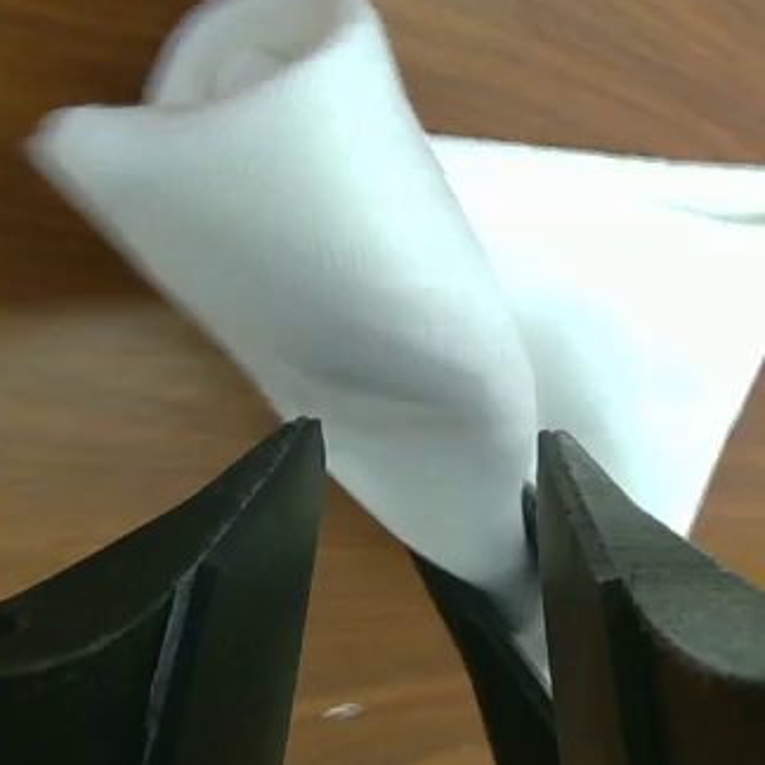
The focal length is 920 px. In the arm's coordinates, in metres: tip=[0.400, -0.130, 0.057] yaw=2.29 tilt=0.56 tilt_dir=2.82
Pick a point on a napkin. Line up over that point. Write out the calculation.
Napkin: at (445, 298)
Where the gripper would land: (403, 415)
Gap right in the image ≈ 0.008 m
Gap up in the image ≈ 0.022 m
Image right, in the arm's axes = (cos(yaw), sin(yaw)) = (cos(2.29), sin(2.29)) = (-0.659, 0.752)
Image up, in the arm's axes = (-sin(yaw), cos(yaw)) = (-0.752, -0.659)
Move = gap right × image right + gap up × image up = 0.008 × (-0.659, 0.752) + 0.022 × (-0.752, -0.659) = (-0.022, -0.008) m
Target = tip + move = (0.400, -0.130) + (-0.022, -0.008) = (0.378, -0.138) m
Distance to move = √((-0.022)² + (-0.008)²) = 0.023 m
Lined up already (within 0.02 m)? 0.023 ≥ 0.02, so no
